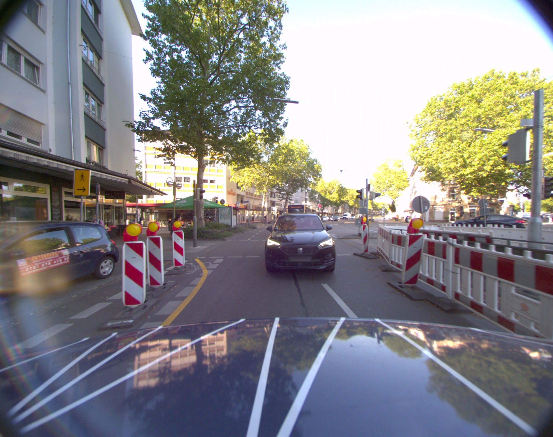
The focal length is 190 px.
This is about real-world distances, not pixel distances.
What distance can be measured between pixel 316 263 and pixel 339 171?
15153mm

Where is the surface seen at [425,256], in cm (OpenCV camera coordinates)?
(280, 68, 368)

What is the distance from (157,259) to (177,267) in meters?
1.62

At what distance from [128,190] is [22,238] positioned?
43.3ft

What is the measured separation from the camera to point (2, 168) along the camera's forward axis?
7.43 meters

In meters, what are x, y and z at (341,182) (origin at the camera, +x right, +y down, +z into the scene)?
(25.80, -15.18, 78.33)

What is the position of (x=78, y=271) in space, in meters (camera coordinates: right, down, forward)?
(-4.40, 1.13, 4.29)

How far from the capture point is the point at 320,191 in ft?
260

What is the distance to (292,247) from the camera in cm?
464

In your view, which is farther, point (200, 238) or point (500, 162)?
point (500, 162)

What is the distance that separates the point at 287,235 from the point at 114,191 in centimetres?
1647

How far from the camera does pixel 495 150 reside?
23436 mm

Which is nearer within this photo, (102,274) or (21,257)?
(21,257)

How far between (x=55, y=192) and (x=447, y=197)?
5658 cm

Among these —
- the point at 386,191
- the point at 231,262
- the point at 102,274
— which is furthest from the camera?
the point at 386,191

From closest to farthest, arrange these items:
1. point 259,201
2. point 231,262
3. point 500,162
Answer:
point 231,262 < point 500,162 < point 259,201

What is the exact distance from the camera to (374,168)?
2528 inches

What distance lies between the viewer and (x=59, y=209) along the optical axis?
390 inches

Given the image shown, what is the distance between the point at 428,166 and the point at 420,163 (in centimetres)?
189

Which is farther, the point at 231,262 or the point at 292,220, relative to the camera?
the point at 231,262

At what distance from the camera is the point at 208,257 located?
26.7 feet

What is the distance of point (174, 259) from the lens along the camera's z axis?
5552mm

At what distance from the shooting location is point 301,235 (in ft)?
18.0
